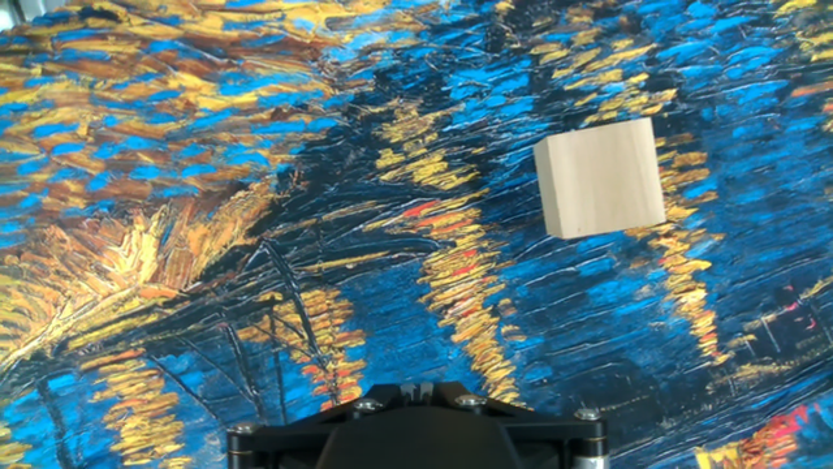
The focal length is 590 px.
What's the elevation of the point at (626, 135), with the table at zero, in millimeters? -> ~59 mm
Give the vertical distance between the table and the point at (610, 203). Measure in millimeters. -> ~59 mm
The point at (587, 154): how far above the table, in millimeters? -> ~58 mm
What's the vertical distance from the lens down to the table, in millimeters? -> ~402 mm
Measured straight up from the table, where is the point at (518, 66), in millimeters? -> ~0 mm
